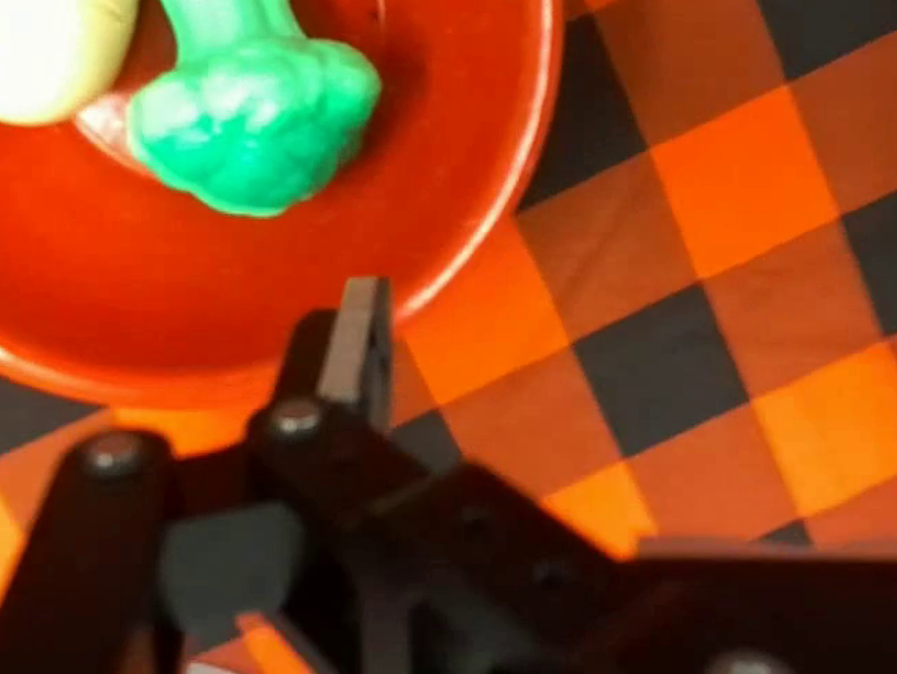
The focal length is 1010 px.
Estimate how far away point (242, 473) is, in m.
0.113
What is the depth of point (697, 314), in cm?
28.3
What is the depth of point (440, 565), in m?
0.087
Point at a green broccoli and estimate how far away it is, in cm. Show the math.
Pixel: (249, 120)
Edges: (168, 18), (324, 187)
Size in pixels = √((324 − 168)² + (187 − 18)²) = 230 px
Actual size ≈ 5.4 cm
Depth = focal length × actual size ÷ size in pixels = 1010 × 5.4 ÷ 230 = 23.7 cm
